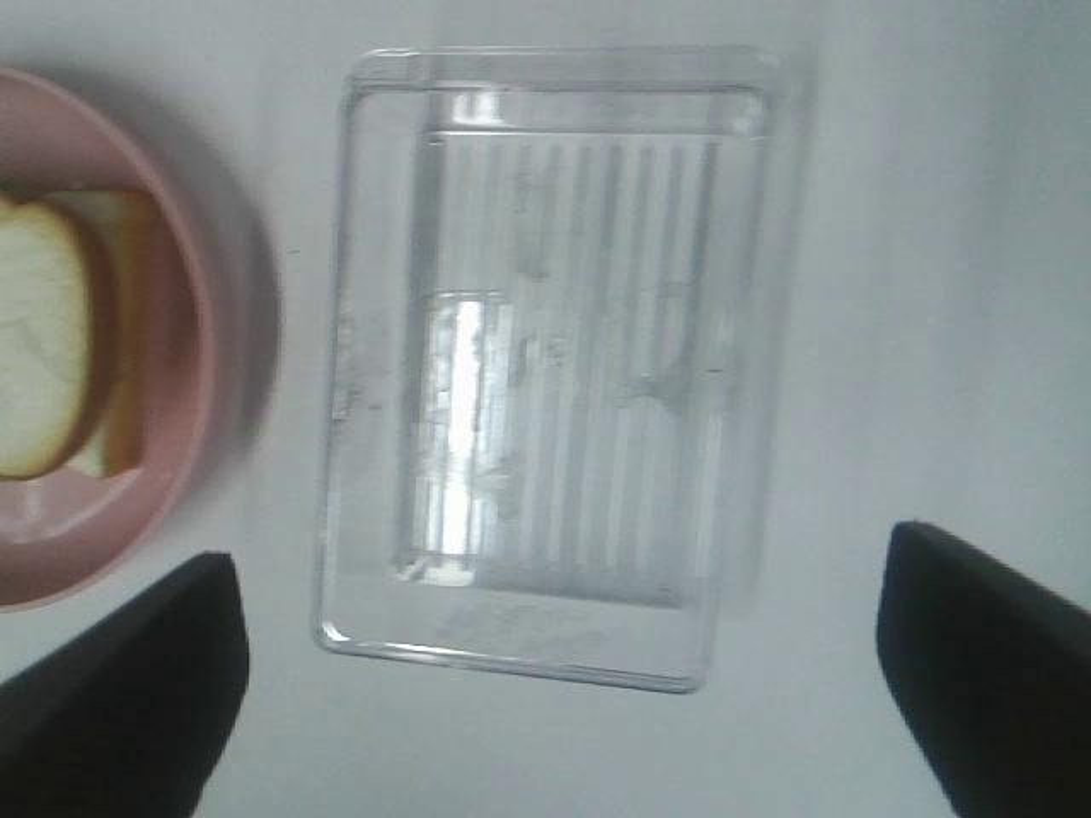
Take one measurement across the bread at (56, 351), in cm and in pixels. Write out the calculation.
Physical size: about 9.4 cm
Edges: (56, 207), (56, 467)
Apparent size = 467 - 207 = 260 px
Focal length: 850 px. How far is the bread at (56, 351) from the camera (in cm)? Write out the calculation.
Distance from the camera = focal length * physical size / apparent size = 850 * 9.4 / 260 = 30.7 cm
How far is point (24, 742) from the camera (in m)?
0.07
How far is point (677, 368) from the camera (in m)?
0.31
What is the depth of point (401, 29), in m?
0.31
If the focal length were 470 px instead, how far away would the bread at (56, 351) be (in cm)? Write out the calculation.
Distance from the camera = focal length * physical size / apparent size = 470 * 9.4 / 260 = 17.0 cm
